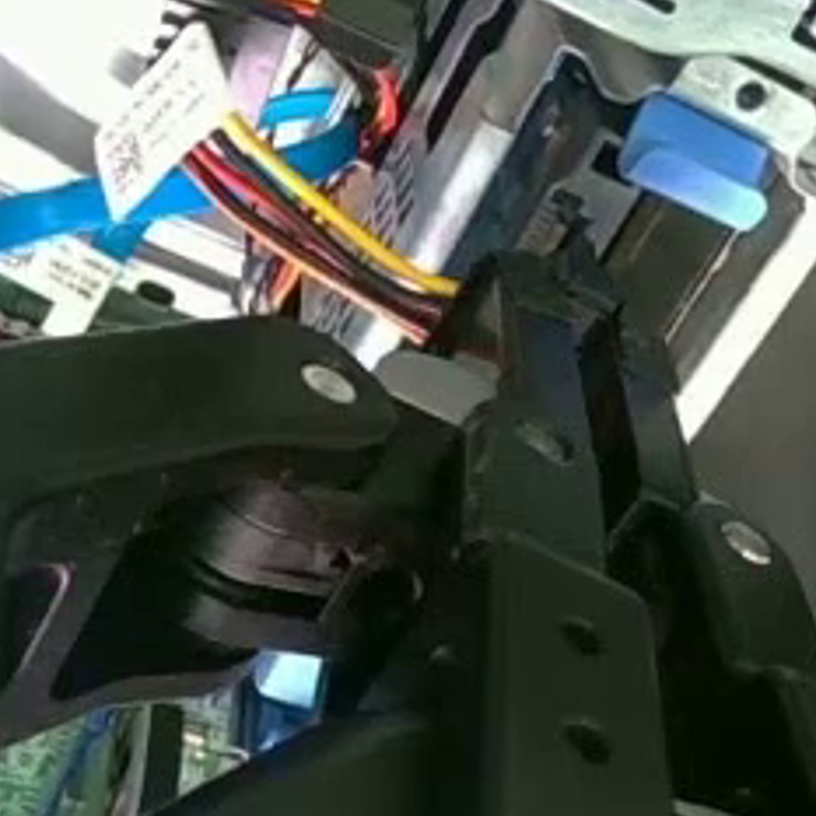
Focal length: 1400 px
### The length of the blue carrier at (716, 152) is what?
Approx. 0.7 inches

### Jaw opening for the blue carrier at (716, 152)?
Approx. 0.4 inches

